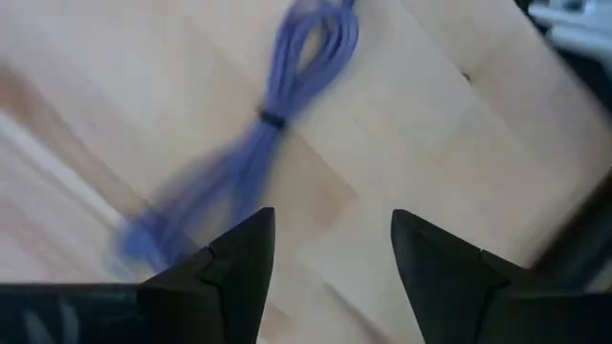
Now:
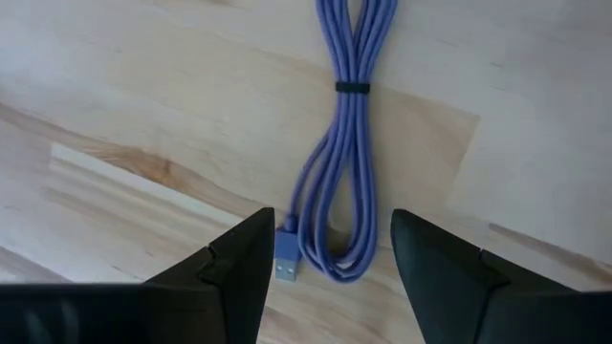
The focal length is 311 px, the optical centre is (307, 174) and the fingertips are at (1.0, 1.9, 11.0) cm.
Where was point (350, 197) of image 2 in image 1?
[223, 219]
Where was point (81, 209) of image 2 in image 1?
out of view
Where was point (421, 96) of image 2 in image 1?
[323, 159]
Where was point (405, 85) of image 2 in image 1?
[317, 143]
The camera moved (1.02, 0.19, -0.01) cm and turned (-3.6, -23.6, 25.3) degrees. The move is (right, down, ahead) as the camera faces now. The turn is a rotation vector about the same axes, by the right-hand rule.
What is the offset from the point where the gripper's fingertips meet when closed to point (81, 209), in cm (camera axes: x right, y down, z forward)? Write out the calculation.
Same point in image 1: out of view, so can't triangulate
Depth by eye: about 20.1 cm
Right of the camera: about -14.8 cm
Down from the camera: about 2.3 cm
Offset = (right, down, depth) - fingertips = (-14.8, 2.3, 20.1) - (1.0, 1.9, 11.0) = (-15.8, 0.4, 9.1) cm
Between the fingers? no
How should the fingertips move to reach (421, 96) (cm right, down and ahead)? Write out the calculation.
Same point in image 1: (323, 159)
Lens distortion: small
With the camera's turn undone = (323, 159) rotated by (3.6, 23.6, -25.3) degrees = (444, 101)
Shift in x = 444 - 421 = 23 px
Pixels from centre = 444 - 307 = 137 px
Depth = (focal length * move right - pixels from centre * move ahead) / shift = (311 * 1.02 - 137 * (-0.01)) / 23 = (317.22 - (-1.37)) / 23 = 318.59 / 23 = 13.9 cm
Right of the camera = (x - centre x) * depth / focal length = (421 - 307) * 13.9 / 311 = 5.1 cm
Down from the camera = (y - centre y) * depth / focal length = (96 - 174) * 13.9 / 311 = -3.5 cm
Offset = (right, down, depth) - fingertips = (5.1, -3.5, 13.9) - (1.0, 1.9, 11.0) = (4.1, -5.4, 2.9) cm
Between the fingers? no
